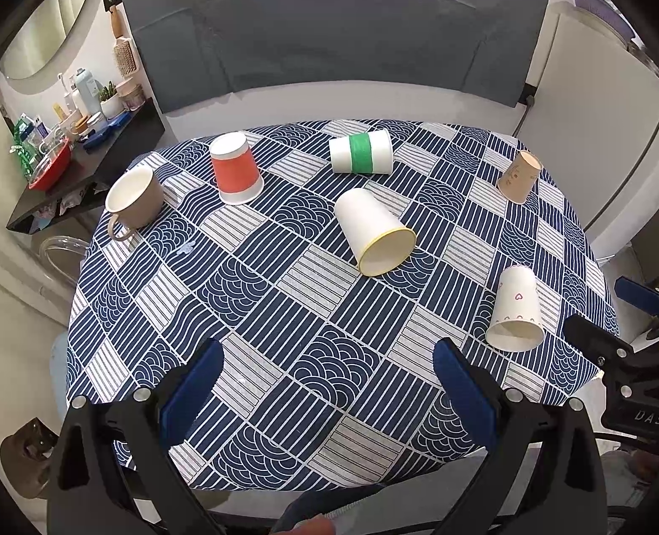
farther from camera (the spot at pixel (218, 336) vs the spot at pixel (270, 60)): the spot at pixel (270, 60)
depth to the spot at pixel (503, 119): 0.673 m
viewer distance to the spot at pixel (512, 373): 0.248 m
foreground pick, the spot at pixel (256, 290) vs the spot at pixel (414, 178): the spot at pixel (256, 290)
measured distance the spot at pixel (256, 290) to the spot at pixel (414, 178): 0.303 m
